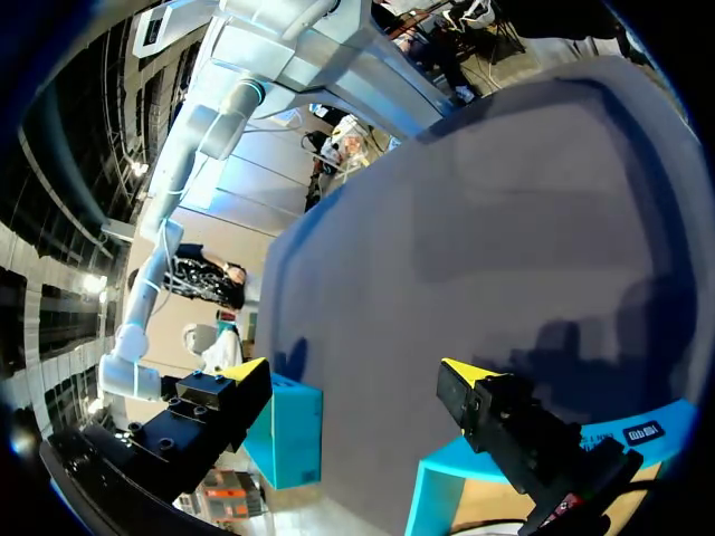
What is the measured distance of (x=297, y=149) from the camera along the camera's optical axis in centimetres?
274.1

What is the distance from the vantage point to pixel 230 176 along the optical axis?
217.0cm

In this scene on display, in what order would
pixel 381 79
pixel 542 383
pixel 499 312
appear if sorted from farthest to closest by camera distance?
1. pixel 381 79
2. pixel 499 312
3. pixel 542 383

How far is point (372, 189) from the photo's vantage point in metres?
0.616

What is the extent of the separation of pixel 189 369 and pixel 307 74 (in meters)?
2.637

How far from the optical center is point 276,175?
253.4cm

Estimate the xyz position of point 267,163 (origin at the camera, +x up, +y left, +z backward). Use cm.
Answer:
(131.4, 105.0, -246.9)

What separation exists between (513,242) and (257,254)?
234.7cm

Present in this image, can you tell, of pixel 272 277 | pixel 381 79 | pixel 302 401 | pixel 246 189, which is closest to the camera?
pixel 302 401

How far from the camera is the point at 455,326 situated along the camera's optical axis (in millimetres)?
349

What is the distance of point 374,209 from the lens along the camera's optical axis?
0.587 m

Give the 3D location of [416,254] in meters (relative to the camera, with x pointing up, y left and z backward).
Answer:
(0.038, -0.118, -0.450)

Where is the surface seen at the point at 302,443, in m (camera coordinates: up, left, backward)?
(-0.443, 0.138, -0.486)

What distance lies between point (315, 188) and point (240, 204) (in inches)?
39.37

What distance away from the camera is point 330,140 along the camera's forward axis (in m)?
2.485

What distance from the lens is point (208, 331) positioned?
64.30 inches

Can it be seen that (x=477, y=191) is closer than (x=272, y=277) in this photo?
Yes

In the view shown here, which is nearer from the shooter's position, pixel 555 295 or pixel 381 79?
pixel 555 295

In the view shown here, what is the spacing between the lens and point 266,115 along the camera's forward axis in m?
0.672

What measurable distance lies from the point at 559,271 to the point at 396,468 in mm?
442

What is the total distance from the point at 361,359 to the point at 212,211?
2.231 meters

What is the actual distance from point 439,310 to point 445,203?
0.670 ft

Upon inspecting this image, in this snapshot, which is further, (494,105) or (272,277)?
(272,277)
